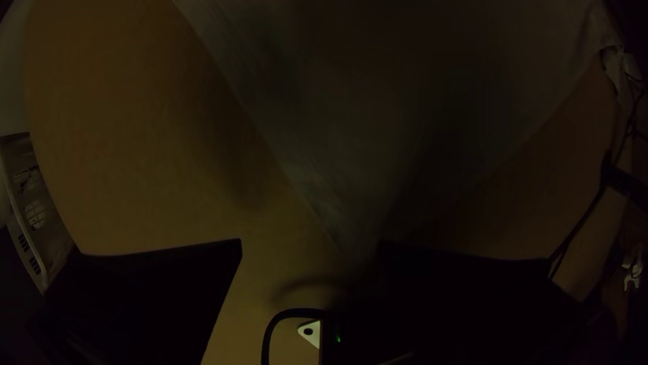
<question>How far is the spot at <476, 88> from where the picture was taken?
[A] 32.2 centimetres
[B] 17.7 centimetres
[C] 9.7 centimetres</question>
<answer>[C]</answer>
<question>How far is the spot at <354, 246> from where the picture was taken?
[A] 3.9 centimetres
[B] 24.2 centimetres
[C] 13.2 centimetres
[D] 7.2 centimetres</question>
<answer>[C]</answer>
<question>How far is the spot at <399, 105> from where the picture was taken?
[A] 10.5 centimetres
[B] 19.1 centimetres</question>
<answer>[A]</answer>
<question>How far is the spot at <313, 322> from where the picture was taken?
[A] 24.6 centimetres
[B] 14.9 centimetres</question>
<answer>[B]</answer>
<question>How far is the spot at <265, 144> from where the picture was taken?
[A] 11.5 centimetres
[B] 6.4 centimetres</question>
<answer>[A]</answer>
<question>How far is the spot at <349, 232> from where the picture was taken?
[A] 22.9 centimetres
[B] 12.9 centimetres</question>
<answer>[B]</answer>
